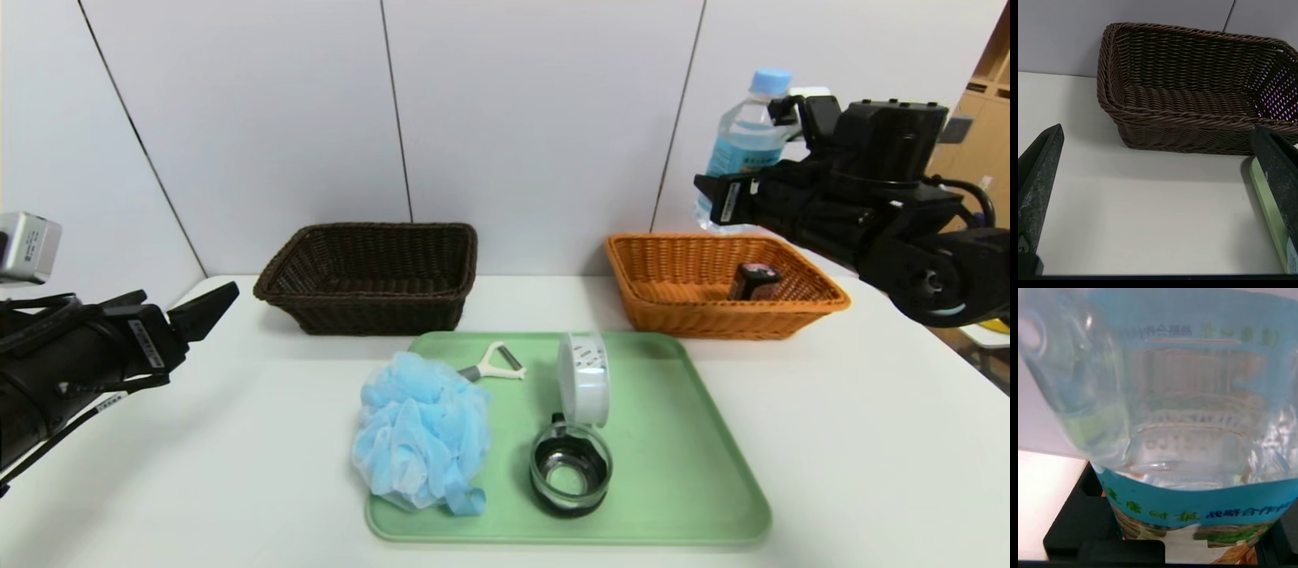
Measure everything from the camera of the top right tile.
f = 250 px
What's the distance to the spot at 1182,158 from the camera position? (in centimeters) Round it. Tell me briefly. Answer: The camera is separated from the spot at 1182,158 by 36 centimeters.
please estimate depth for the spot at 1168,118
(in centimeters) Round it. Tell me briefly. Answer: The spot at 1168,118 has a depth from the camera of 26 centimeters.
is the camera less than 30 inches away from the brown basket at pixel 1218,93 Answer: yes
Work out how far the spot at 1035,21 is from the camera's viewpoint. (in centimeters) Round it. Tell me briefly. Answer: Measured from the camera, the spot at 1035,21 is 36 centimeters away.
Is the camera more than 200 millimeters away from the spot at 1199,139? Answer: yes
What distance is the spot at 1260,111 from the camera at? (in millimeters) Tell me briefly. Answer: The spot at 1260,111 appears at a camera distance of 434 millimeters.
